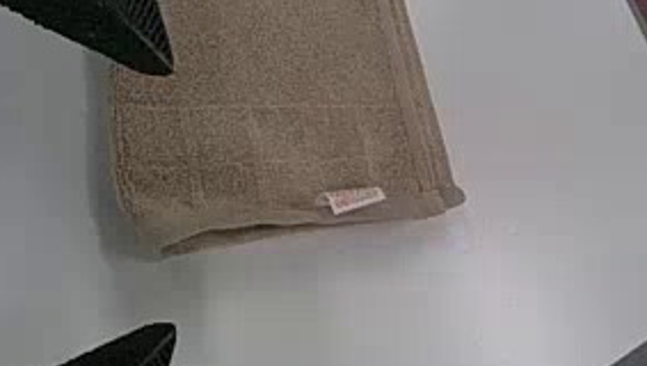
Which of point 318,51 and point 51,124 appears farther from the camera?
point 318,51

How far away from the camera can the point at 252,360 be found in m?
0.22

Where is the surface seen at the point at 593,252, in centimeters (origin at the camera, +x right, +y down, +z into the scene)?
(17.8, 4.6, 31.0)

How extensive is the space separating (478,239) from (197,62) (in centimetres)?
18.1

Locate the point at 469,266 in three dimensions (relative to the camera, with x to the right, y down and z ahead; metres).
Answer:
(0.084, 0.048, 0.276)

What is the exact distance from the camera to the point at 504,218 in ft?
0.97

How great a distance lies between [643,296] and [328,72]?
0.839ft

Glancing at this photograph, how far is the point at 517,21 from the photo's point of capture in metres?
0.35

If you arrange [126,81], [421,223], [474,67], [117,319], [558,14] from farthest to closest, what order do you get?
[558,14] > [474,67] > [421,223] > [126,81] > [117,319]

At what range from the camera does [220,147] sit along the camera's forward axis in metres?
0.24

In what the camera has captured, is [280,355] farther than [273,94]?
No

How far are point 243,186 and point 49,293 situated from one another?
91 millimetres

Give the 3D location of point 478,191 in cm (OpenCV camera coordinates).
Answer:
(9.5, 0.5, 29.5)

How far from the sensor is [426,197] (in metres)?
0.27

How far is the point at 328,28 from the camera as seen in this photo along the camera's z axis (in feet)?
0.93

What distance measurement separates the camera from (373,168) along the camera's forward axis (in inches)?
10.50

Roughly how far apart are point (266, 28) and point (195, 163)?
0.279 feet

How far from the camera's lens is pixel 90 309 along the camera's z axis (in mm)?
211

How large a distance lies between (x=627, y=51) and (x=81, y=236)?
40.9 centimetres

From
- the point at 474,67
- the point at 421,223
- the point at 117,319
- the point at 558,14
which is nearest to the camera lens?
the point at 117,319

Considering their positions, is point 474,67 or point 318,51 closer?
point 318,51

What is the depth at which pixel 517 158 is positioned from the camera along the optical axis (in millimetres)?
312

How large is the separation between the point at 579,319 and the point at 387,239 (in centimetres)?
13.7
